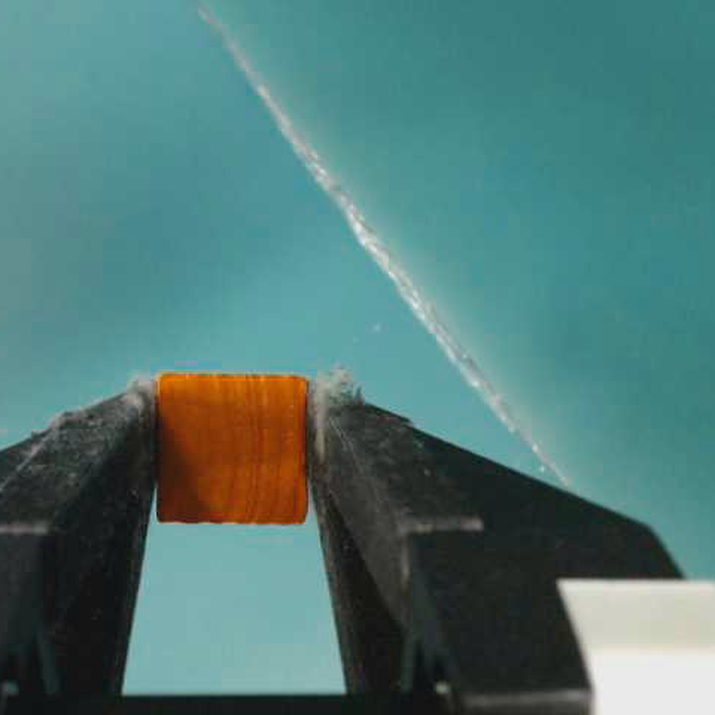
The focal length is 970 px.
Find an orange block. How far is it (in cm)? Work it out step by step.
Position in the image: (234, 446)
Opposite edges: (158, 449), (307, 449)
Apparent size = 307 - 158 = 149 px
Real size ≈ 2.2 cm
Distance = focal length * real size / apparent size = 970 * 2.2 / 149 = 14.3 cm
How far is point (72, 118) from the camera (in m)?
0.324
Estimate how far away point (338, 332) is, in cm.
31.2
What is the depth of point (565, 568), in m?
0.083
